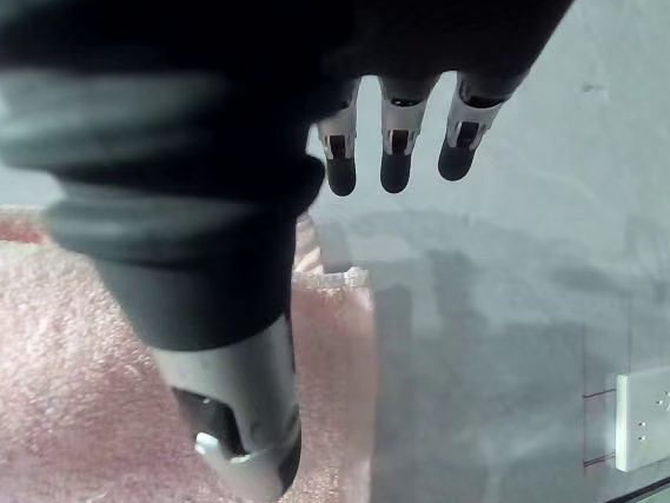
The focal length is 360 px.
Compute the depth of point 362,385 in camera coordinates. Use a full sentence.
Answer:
Point 362,385 is at a depth of 18.8 centimetres.
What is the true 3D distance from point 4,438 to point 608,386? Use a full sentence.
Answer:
From point 4,438 to point 608,386 it is 36.4 centimetres.
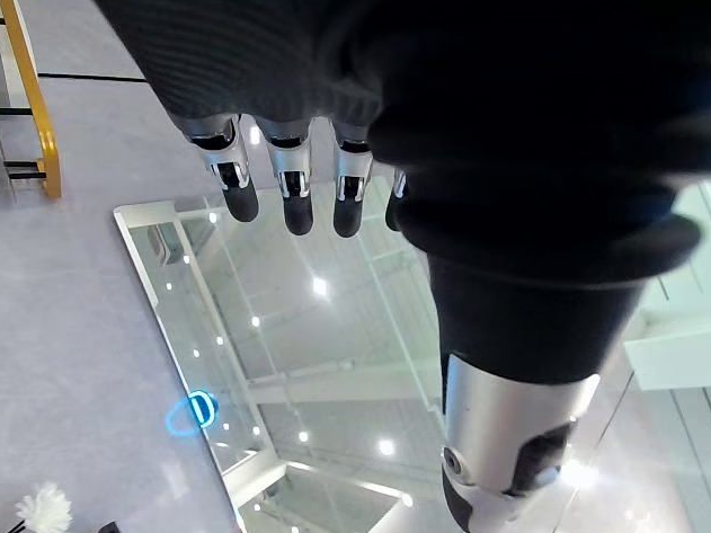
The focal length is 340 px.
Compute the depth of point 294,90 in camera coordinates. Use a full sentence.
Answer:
Point 294,90 is at a depth of 7.6 centimetres.
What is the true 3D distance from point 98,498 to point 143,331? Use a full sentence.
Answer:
From point 98,498 to point 143,331 it is 18.0 centimetres.
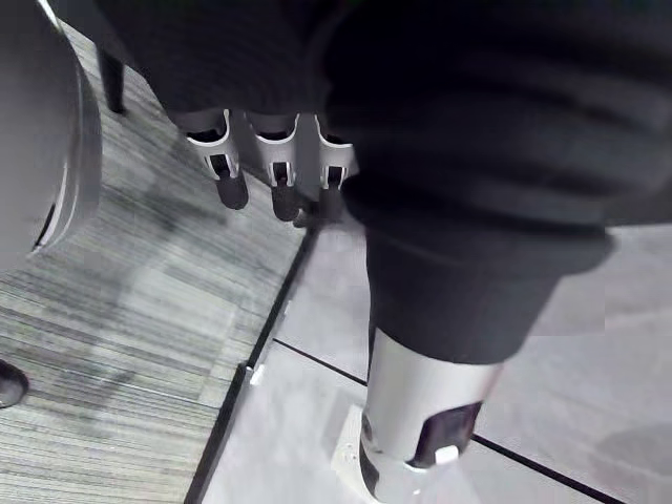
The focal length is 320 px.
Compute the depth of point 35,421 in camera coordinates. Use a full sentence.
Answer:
Point 35,421 is at a depth of 48.2 centimetres.
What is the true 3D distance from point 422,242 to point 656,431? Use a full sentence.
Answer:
From point 422,242 to point 656,431 it is 26.5 centimetres.
